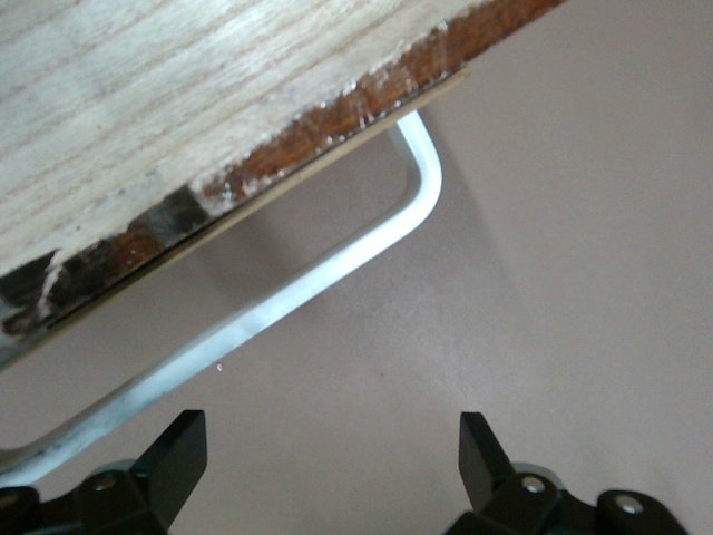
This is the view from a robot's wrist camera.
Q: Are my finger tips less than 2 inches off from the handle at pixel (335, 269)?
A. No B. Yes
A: A
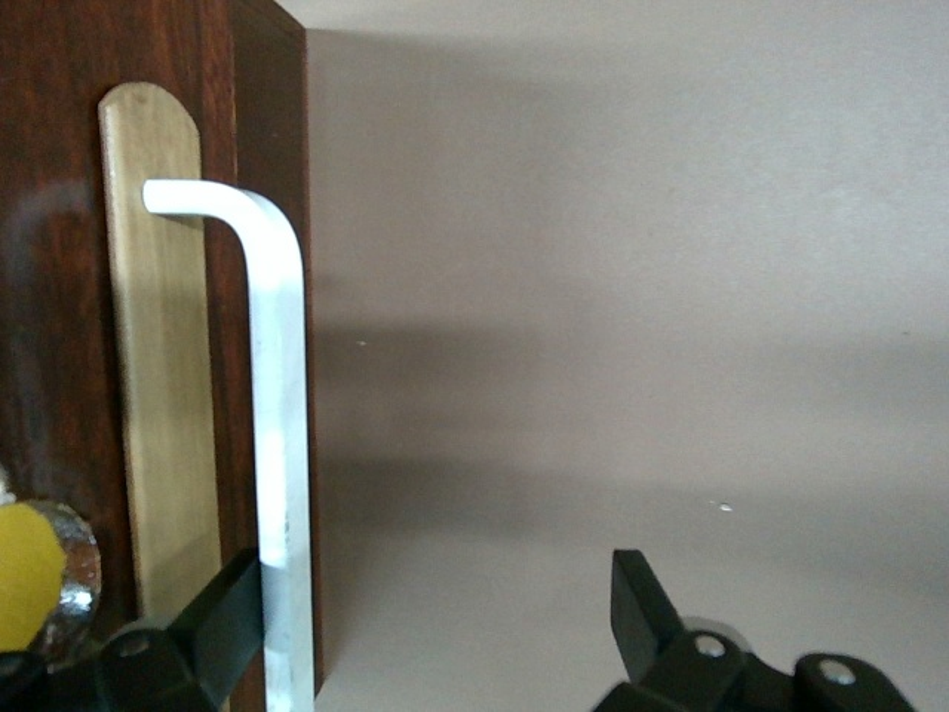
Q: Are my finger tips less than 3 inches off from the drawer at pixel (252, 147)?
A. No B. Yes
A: A
